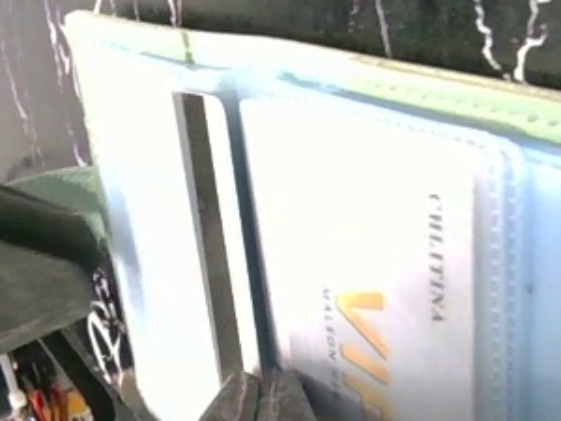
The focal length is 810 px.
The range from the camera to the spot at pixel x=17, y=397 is 35.5 centimetres.
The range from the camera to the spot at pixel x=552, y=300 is 9.2 centimetres.
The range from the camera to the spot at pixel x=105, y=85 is 17.8 centimetres.
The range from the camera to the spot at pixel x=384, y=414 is 12.3 centimetres.
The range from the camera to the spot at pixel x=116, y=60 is 17.1 centimetres.
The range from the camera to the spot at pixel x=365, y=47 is 12.2 centimetres.
